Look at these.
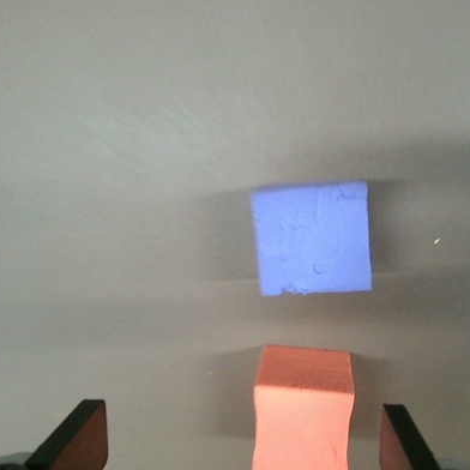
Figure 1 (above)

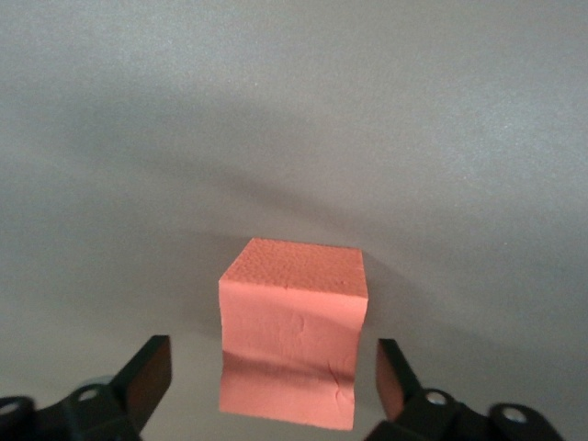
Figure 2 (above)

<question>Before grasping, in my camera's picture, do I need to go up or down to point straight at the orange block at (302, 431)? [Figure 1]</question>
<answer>down</answer>
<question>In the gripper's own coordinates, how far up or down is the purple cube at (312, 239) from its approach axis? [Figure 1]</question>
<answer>63 mm up</answer>
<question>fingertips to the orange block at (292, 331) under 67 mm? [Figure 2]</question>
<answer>yes</answer>
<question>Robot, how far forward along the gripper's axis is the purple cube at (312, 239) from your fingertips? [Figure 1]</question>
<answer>89 mm</answer>
